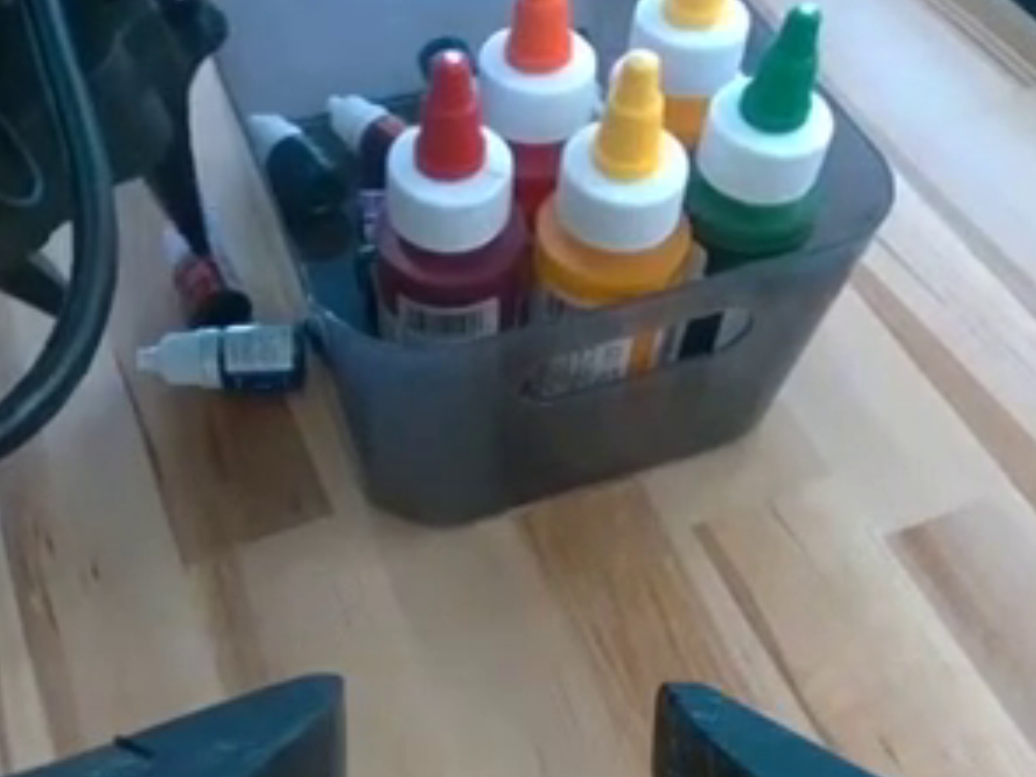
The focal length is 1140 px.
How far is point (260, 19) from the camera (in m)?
0.34
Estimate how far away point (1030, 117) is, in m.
0.40
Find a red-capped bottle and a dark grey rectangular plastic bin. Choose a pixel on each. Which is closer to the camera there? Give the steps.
Red-capped bottle: pixel (449, 232), depth ~ 23.7 cm
Dark grey rectangular plastic bin: pixel (467, 446), depth ~ 27.9 cm
Compare the depths: 23.7 < 27.9
Answer: red-capped bottle
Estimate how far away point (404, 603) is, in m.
0.30
